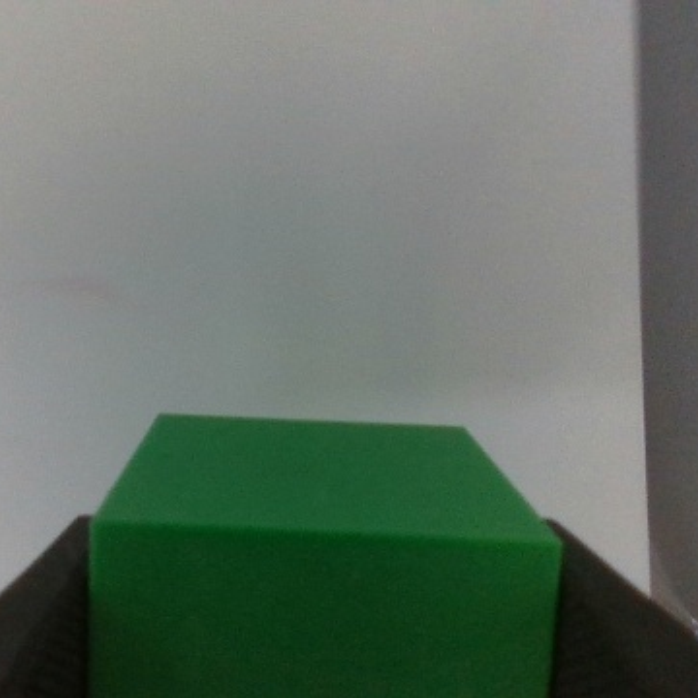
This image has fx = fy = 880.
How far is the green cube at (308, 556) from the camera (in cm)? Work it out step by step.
True size ~ 5.3 cm
Edges: (90, 556), (559, 556)
Apparent size = 559 - 90 = 469 px
Distance = focal length * true size / apparent size = 880 * 5.3 / 469 = 9.9 cm
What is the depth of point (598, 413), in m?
0.195
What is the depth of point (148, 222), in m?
0.192
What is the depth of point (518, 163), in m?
0.189
